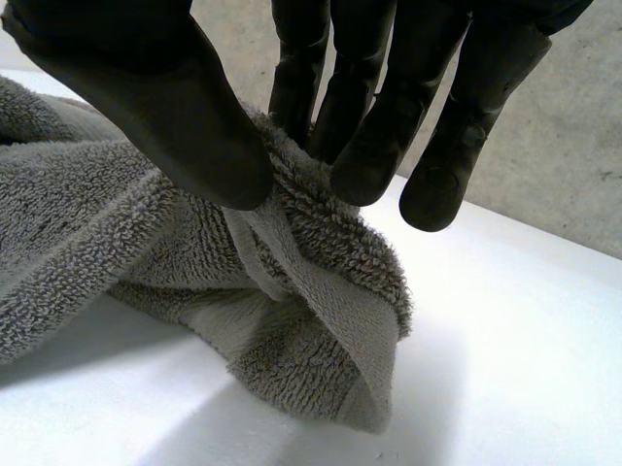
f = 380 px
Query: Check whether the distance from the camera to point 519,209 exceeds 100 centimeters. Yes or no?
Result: no
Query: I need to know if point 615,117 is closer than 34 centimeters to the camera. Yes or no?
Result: no
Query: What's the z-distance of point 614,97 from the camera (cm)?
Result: 51.7
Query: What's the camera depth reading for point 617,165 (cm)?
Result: 53.3
